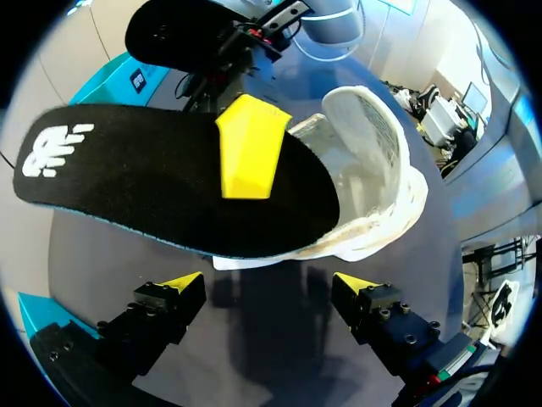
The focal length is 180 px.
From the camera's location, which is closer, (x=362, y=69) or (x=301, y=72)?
(x=301, y=72)

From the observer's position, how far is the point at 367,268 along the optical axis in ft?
0.615

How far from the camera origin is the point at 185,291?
78 millimetres

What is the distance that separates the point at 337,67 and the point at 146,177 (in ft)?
1.815

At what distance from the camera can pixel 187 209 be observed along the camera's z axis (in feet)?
0.203

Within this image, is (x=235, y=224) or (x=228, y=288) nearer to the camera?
(x=235, y=224)

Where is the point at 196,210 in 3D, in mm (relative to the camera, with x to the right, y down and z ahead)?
(-28, 1, 64)

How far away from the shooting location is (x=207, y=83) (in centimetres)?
9.4

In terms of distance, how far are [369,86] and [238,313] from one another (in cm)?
55.0

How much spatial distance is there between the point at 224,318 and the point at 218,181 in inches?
6.64

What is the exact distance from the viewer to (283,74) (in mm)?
334

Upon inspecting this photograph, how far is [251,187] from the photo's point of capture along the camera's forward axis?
70 mm

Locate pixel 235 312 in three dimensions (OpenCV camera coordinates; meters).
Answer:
(-0.038, 0.116, 0.171)

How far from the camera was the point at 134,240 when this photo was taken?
19.7 cm

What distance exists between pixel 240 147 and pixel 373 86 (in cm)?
50.3

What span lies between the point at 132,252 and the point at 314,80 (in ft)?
1.566

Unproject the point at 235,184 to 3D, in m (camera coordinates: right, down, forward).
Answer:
(-0.013, -0.009, 0.068)

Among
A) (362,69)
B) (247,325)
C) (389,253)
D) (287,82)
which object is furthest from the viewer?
(362,69)

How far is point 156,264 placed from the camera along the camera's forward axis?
187 millimetres

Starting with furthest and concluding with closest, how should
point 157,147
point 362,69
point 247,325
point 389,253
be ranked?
point 362,69, point 389,253, point 247,325, point 157,147

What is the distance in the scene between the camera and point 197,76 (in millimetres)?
98

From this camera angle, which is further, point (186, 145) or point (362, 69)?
point (362, 69)
